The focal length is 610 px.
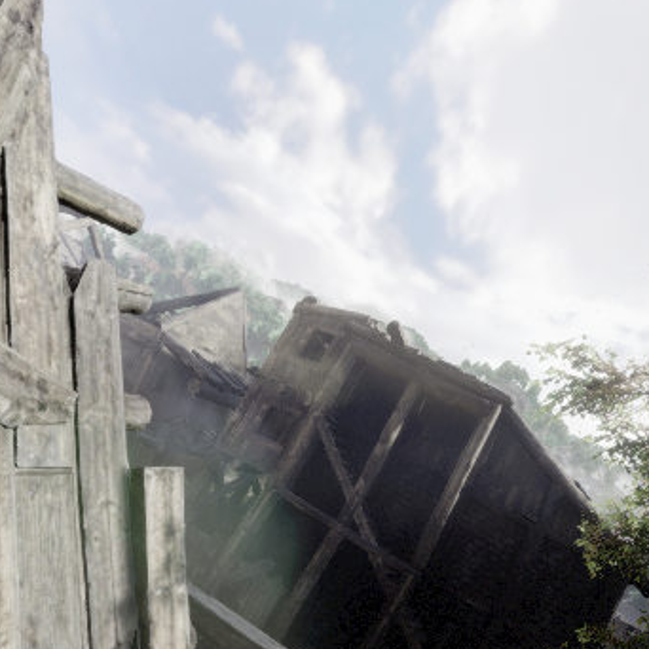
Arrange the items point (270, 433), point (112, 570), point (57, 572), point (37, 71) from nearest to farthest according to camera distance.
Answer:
point (57, 572)
point (112, 570)
point (37, 71)
point (270, 433)

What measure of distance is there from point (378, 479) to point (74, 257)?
50.3 meters

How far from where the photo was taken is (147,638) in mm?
3217

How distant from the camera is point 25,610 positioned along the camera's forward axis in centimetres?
265

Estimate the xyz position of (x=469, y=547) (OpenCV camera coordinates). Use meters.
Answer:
(4.42, 6.92, 18.43)

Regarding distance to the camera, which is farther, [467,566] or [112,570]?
[467,566]

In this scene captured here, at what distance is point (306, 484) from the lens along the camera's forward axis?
65.4ft

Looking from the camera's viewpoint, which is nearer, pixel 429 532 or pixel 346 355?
pixel 429 532

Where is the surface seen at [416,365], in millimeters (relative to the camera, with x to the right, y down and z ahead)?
(2843, 1414, 19559)

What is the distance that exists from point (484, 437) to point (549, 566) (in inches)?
176

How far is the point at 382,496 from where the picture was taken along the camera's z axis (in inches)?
763

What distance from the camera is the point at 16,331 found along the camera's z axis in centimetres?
301

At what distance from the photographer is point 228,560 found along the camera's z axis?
1719 cm

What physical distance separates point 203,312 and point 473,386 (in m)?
11.1

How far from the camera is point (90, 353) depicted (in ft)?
11.3

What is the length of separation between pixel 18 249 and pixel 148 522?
1698 mm

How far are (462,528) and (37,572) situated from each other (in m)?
17.6

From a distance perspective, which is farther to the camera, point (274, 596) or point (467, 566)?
point (467, 566)

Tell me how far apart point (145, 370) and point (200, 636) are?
54.1 ft

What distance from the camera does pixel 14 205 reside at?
321cm

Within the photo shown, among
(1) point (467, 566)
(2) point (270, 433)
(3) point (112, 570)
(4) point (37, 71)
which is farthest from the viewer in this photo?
(2) point (270, 433)

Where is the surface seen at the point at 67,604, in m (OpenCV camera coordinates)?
(-1.33, 1.45, 2.87)

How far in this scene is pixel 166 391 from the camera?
23.2 m
